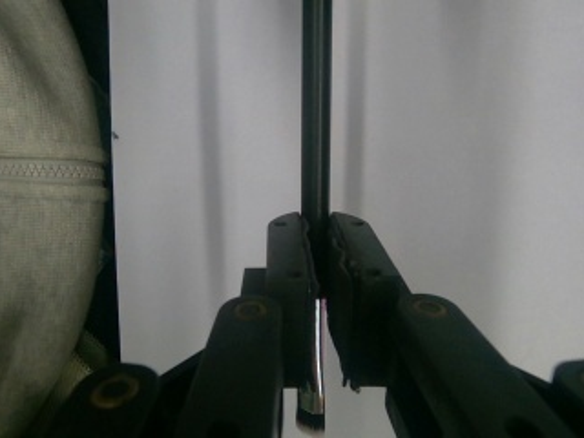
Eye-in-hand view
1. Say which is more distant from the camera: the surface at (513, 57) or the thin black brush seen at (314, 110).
the surface at (513, 57)
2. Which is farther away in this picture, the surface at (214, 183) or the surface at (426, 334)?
the surface at (214, 183)
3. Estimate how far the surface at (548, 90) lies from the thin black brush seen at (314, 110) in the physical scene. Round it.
6 inches
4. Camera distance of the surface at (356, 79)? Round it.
7 inches
